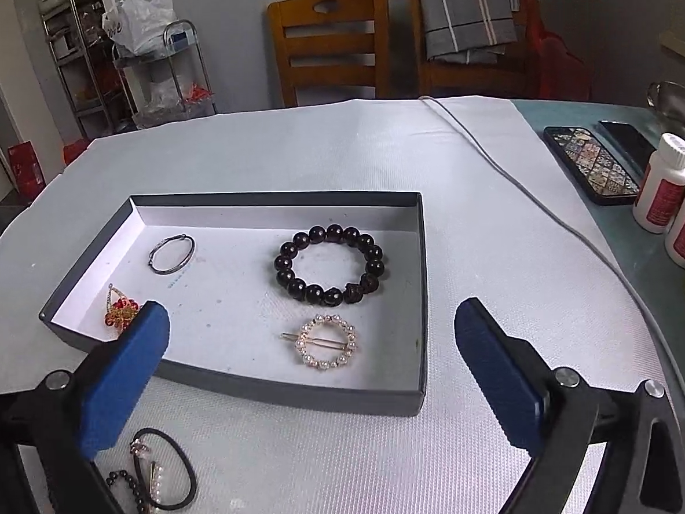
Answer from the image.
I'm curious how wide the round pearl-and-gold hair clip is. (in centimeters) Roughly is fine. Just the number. 4
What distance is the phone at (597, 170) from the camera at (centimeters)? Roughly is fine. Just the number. 30
